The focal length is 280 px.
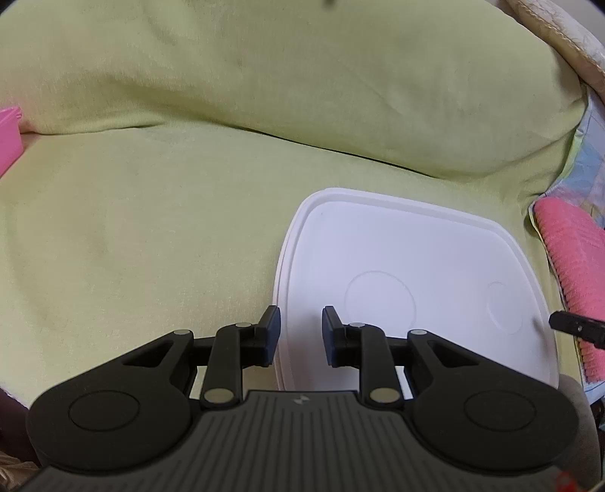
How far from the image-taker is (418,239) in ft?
0.734

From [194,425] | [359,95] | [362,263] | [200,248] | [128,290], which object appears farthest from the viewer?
[359,95]

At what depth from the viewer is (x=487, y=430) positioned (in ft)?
0.124

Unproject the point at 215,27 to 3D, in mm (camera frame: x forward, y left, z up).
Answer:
(363, 154, 370)

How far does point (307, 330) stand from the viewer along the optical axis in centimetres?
15.3

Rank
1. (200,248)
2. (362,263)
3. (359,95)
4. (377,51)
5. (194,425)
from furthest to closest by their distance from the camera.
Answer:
(359,95)
(377,51)
(200,248)
(362,263)
(194,425)

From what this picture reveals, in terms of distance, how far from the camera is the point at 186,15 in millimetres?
341

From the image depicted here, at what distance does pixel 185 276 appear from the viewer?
0.307 meters

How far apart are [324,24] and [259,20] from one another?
0.354ft

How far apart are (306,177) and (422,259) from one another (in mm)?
303

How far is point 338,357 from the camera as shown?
9.9cm

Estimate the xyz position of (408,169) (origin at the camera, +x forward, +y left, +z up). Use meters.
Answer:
(0.571, -0.228, 0.158)

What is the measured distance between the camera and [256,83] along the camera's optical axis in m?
0.442

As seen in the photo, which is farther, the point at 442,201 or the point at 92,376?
the point at 442,201

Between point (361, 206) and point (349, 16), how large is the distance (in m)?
0.353

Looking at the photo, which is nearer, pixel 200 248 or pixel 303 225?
pixel 303 225

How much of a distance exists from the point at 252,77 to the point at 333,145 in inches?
8.19

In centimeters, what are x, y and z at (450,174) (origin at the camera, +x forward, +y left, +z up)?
(56.5, -33.4, 15.3)

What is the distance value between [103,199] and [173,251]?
0.166 m

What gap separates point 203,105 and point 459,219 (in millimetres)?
487

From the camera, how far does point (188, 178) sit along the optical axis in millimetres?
415

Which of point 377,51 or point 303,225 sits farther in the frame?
point 377,51

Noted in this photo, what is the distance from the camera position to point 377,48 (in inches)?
14.90
